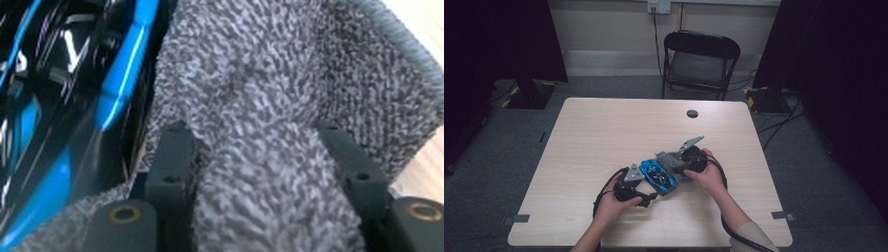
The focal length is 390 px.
Is point [56, 152] more in the foreground than the grey terry cloth @ [285, 182]? Reply YES or NO. -> NO
Distance of point [416, 4] from the lens? Answer in inches. -> 6.0
i need the depth for point [225, 24]
Answer in inches. -> 3.7
Give the depth of point [266, 200] relative to the camera. Answer in inches. -> 2.7
i need the depth for point [214, 184]
Answer in inches. -> 2.8
What's the camera's distance to point [33, 51]? Answer in inches. -> 4.3
Is distance camera to point [186, 59] smaller than 8 inches? Reply YES or NO. -> YES
